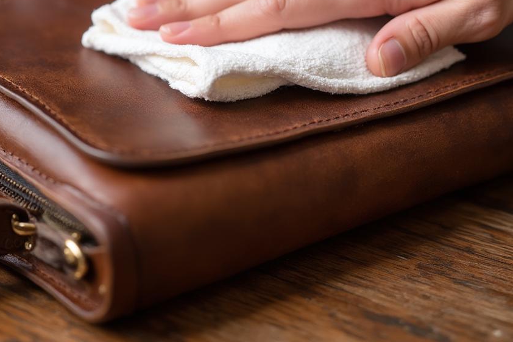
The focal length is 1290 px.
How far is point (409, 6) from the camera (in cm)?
62.2
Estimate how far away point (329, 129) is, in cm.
55.2
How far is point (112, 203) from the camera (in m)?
0.502
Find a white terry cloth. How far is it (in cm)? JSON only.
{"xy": [256, 55], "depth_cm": 56.8}
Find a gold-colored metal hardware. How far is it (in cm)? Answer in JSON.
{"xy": [75, 256], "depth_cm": 50.5}
